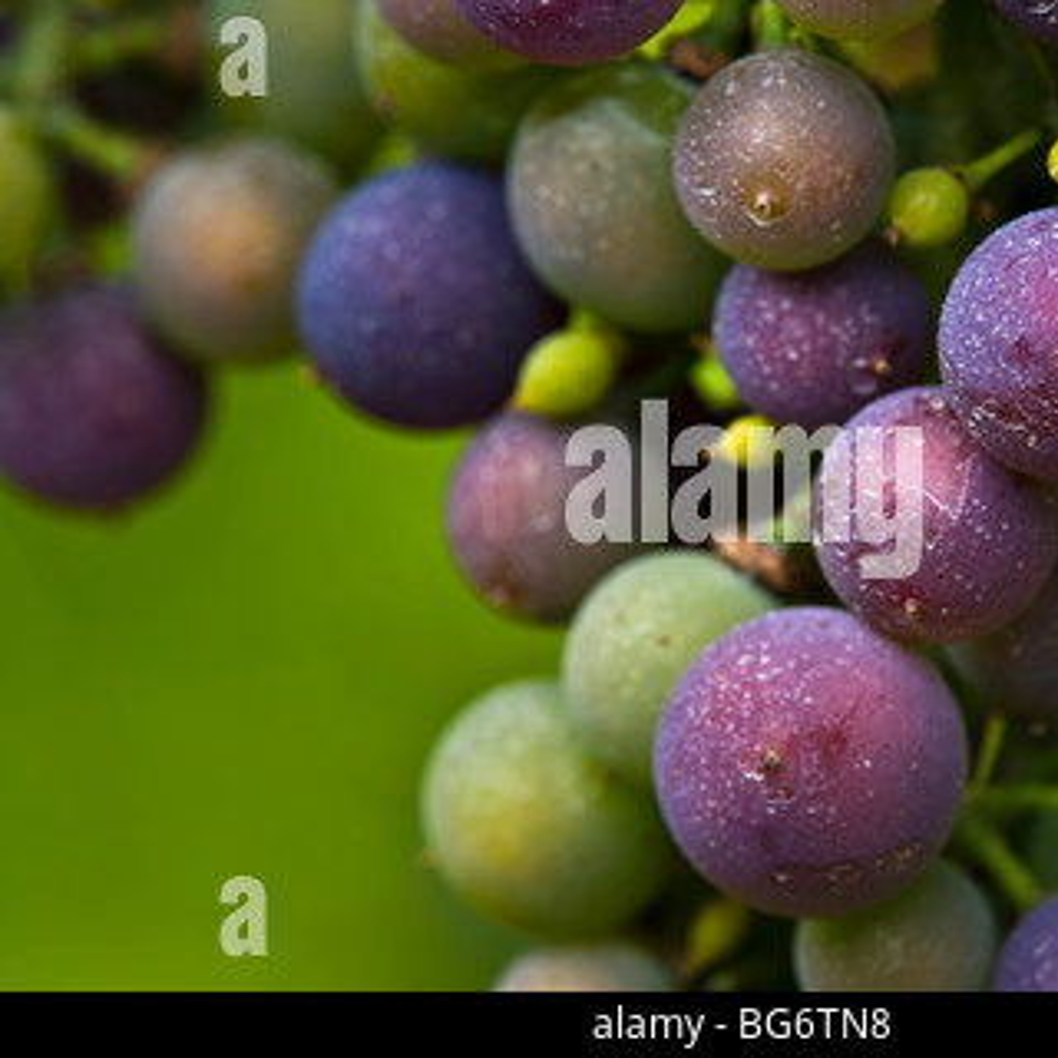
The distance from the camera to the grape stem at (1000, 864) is 0.160m.
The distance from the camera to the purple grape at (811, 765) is 0.144m.
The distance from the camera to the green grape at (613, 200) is 0.160m.
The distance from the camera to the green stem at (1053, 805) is 0.163m.
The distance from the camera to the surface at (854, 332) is 0.152m.
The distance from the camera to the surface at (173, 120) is 0.201m.
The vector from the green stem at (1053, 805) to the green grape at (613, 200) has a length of 0.039m.
